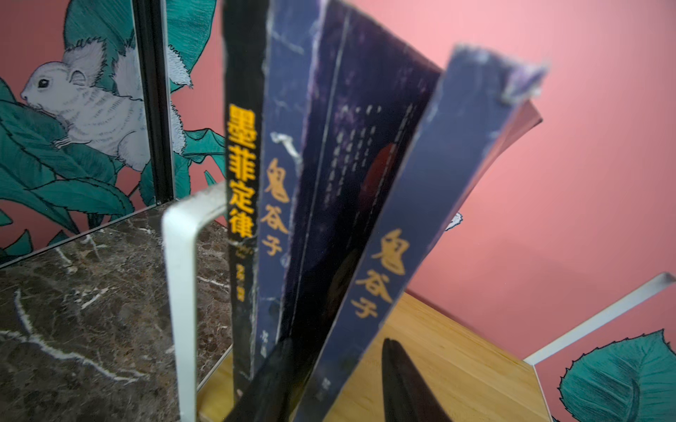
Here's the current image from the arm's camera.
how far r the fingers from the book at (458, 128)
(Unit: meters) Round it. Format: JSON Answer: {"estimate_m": 0.09}
